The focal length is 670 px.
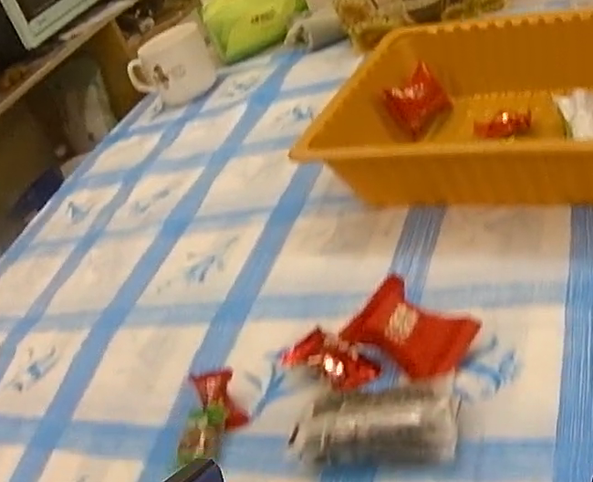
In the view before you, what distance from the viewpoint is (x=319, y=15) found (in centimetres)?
82.4

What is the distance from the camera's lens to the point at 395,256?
0.45 metres

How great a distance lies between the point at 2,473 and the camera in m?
0.44

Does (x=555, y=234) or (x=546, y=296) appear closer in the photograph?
(x=546, y=296)

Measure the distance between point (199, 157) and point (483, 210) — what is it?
0.34 m

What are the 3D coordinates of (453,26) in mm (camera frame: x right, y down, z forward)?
(131, -189, 565)

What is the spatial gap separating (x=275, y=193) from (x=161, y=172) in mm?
185

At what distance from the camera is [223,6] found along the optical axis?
0.89 metres

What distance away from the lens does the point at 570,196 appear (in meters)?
0.41

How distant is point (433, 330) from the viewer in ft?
1.16

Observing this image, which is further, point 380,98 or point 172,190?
point 172,190

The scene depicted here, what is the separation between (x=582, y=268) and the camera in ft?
1.23

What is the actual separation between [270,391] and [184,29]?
584 millimetres

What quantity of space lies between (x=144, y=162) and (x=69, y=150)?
97.8 centimetres

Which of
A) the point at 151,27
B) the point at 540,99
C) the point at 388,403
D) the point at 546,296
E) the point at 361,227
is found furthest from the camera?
the point at 151,27

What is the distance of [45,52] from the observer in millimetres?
1361

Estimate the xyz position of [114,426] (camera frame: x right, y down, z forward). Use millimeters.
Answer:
(-123, 119, 430)
